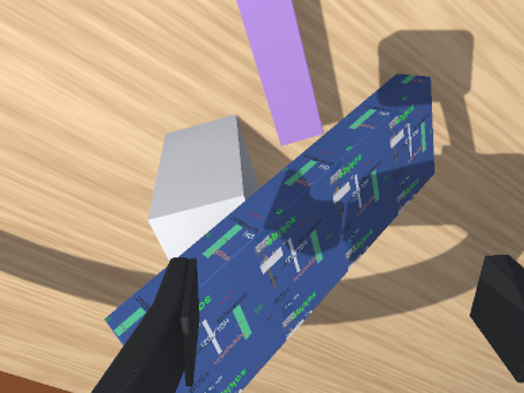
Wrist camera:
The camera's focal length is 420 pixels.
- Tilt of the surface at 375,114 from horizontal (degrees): 89°
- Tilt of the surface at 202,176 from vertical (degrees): 0°
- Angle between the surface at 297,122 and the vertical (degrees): 90°
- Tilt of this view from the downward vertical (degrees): 37°
